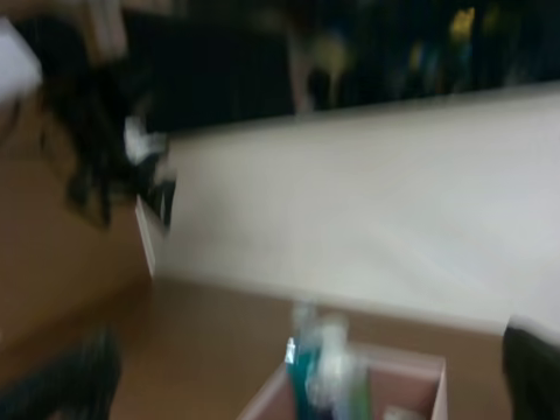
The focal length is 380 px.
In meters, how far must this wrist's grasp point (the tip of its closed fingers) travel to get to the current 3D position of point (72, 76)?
0.423

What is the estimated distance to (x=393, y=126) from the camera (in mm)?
649

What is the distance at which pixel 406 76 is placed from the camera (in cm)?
61.0

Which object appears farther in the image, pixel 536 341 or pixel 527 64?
pixel 527 64

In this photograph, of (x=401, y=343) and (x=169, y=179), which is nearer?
(x=169, y=179)

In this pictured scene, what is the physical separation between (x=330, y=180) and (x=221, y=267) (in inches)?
16.87

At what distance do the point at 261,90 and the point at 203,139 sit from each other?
223 mm

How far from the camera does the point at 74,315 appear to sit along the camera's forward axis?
3.175ft

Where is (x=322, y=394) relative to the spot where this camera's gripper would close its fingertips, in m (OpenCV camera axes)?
(0.043, 0.173, 0.327)

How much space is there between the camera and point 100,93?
1.426ft

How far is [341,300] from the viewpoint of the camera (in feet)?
2.680

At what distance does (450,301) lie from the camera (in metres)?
0.672

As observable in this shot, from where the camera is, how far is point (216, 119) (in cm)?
87.7

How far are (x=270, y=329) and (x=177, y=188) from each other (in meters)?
0.481

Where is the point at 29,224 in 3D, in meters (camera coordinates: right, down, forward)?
(-0.594, 0.035, 0.929)

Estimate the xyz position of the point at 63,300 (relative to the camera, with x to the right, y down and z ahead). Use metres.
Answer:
(-0.553, 0.232, 0.996)

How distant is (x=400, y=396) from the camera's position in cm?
47.4

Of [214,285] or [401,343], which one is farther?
[214,285]

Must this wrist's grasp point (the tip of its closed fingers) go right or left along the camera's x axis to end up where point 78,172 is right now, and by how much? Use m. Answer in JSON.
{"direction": "left", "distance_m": 0.259}

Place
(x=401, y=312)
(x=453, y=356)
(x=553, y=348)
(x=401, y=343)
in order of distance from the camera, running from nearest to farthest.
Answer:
(x=553, y=348) → (x=453, y=356) → (x=401, y=343) → (x=401, y=312)

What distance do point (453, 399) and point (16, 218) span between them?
972mm

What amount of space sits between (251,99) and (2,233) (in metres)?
0.642

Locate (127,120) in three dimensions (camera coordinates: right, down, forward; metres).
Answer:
(-0.186, -0.110, 0.474)

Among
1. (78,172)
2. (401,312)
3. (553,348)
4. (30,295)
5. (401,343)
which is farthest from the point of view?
(30,295)

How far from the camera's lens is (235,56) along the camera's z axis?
0.798 meters

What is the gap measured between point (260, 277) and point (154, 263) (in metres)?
0.421

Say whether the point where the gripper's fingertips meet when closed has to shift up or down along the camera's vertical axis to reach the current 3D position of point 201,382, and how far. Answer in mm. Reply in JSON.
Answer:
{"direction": "down", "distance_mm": 251}
